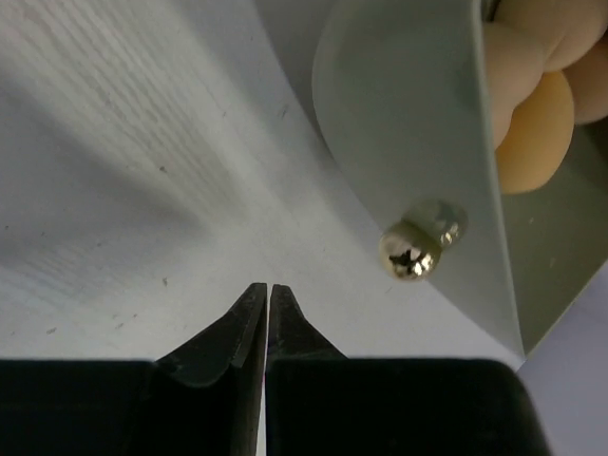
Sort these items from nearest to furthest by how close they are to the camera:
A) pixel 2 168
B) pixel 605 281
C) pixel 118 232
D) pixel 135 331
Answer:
pixel 2 168
pixel 118 232
pixel 135 331
pixel 605 281

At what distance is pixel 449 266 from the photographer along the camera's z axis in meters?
0.166

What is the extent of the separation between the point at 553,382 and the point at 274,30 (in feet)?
0.457

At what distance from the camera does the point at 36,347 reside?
0.139 meters

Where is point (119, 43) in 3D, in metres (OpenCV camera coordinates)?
(-0.051, -0.051, 0.114)

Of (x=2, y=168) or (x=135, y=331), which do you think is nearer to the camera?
(x=2, y=168)

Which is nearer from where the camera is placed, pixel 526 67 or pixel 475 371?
pixel 475 371

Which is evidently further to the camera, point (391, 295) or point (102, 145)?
point (391, 295)

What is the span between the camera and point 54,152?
115 millimetres

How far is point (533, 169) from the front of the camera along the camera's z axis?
184mm

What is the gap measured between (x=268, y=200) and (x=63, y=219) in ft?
0.263

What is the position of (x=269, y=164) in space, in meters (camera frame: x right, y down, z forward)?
(-0.014, -0.026, 0.169)

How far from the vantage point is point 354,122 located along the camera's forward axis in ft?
0.433

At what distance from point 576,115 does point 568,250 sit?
71 mm

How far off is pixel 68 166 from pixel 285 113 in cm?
8.0

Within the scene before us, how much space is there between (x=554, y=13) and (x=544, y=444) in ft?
0.585

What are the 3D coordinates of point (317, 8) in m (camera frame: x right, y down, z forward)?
(0.005, -0.078, 0.150)

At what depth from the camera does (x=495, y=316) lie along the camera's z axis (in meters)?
0.176

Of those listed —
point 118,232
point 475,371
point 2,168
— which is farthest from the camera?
point 118,232

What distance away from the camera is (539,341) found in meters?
0.218

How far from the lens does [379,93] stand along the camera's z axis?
0.374 feet

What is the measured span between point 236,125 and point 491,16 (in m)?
0.111

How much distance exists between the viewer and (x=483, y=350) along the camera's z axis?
1.787 feet
